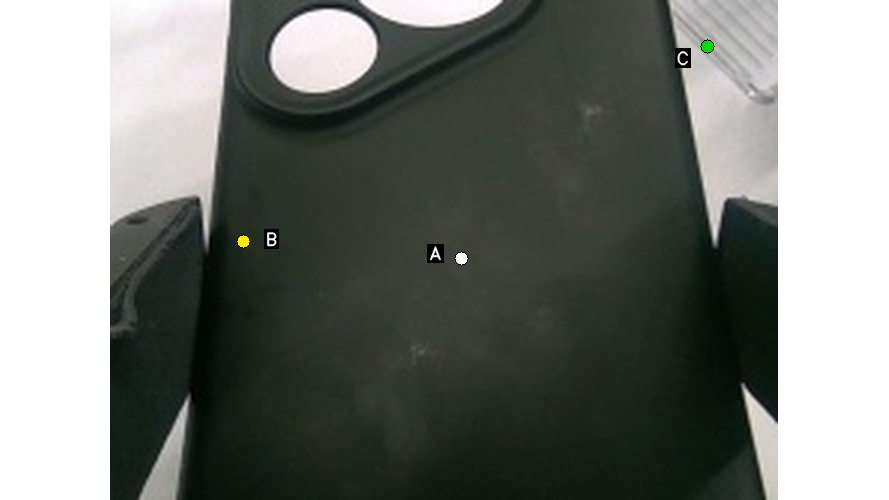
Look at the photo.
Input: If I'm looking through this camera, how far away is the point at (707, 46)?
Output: Around 27.4 cm.
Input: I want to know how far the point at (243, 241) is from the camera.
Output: Close to 9.9 cm.
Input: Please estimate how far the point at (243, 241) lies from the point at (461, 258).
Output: Straight line: 3.4 cm.
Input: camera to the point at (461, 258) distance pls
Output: Looks like 9.8 cm.
